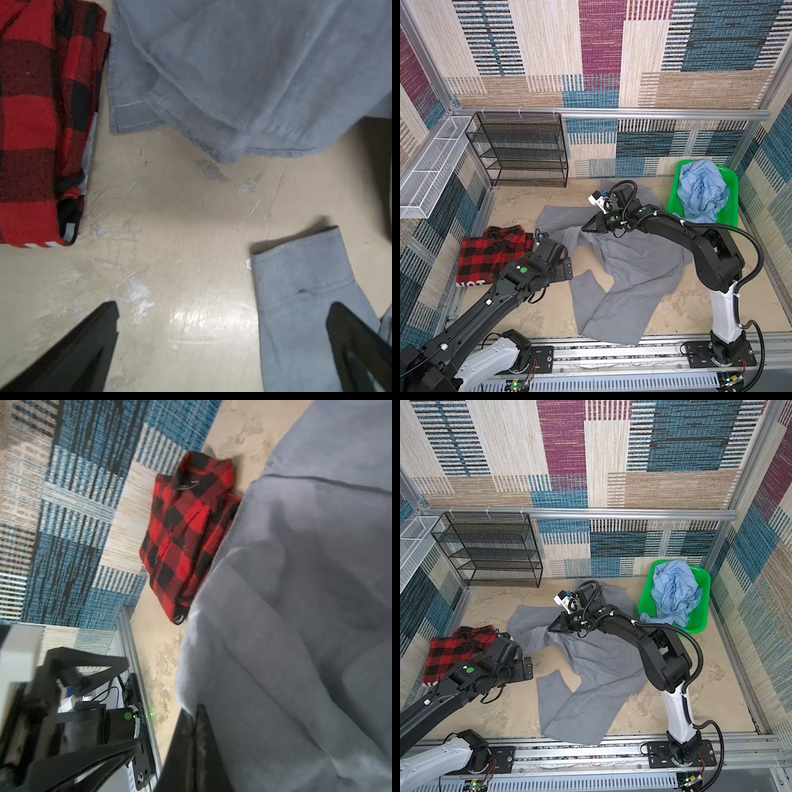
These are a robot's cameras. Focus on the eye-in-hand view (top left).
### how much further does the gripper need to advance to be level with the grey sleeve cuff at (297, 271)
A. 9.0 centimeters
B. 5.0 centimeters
A

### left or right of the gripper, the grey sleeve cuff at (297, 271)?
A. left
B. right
B

